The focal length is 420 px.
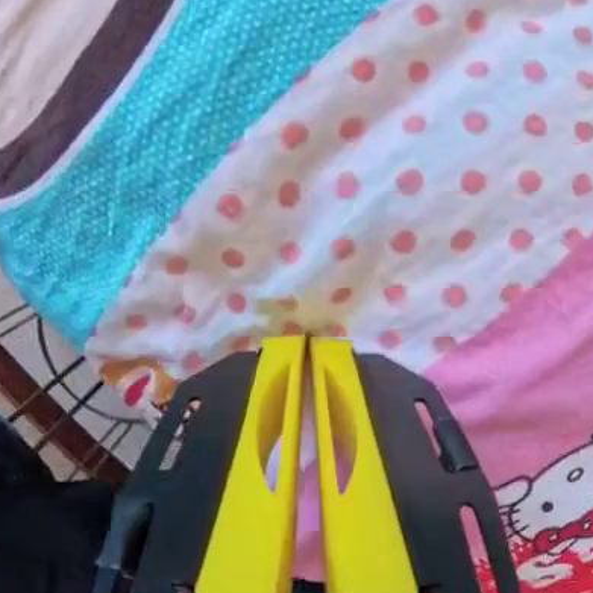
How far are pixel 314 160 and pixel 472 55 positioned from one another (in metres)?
0.055

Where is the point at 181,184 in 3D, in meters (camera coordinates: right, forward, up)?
(-0.034, 0.124, 0.034)

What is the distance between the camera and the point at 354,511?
0.068 m

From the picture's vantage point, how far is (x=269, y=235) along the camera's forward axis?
0.126 m

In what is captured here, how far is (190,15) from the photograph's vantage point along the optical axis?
108 millimetres

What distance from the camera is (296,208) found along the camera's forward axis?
0.402 ft

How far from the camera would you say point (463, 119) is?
109 millimetres

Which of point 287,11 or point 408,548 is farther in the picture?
point 287,11

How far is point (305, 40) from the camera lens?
108 mm

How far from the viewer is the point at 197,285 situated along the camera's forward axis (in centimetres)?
13.2

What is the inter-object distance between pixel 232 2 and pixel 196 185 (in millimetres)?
55

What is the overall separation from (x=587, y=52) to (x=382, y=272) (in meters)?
0.096

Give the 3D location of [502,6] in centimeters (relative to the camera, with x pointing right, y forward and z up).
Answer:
(5.8, 10.0, 8.5)

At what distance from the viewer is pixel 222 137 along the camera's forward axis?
118 mm

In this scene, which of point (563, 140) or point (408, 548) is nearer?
point (408, 548)

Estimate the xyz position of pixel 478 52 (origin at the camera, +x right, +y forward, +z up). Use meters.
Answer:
(0.051, 0.105, 0.071)

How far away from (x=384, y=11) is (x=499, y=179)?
57 millimetres

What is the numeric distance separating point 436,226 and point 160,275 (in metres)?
0.085

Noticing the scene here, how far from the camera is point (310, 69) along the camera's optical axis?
111 mm
